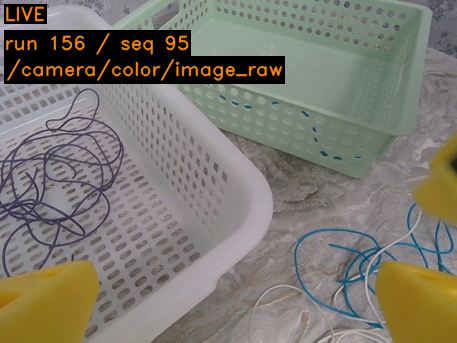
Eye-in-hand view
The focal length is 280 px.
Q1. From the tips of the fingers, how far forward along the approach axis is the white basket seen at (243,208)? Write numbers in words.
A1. eight centimetres

